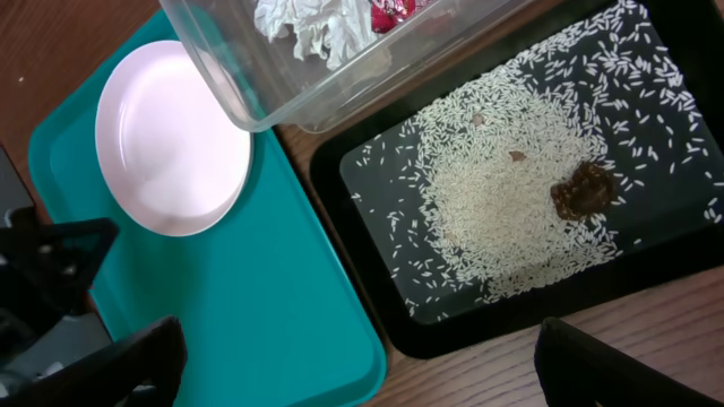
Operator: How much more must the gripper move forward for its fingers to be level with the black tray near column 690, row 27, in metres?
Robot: Looks like 0.192 metres.
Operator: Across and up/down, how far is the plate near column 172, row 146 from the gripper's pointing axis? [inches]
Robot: To center the plate near column 172, row 146 on the tool axis, the gripper moves 7.5 inches left and 1.2 inches down.
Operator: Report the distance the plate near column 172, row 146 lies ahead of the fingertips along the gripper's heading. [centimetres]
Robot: Close to 28.7 centimetres.
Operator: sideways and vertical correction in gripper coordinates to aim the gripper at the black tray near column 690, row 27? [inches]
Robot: The gripper should go 8.4 inches right and 3.0 inches up.
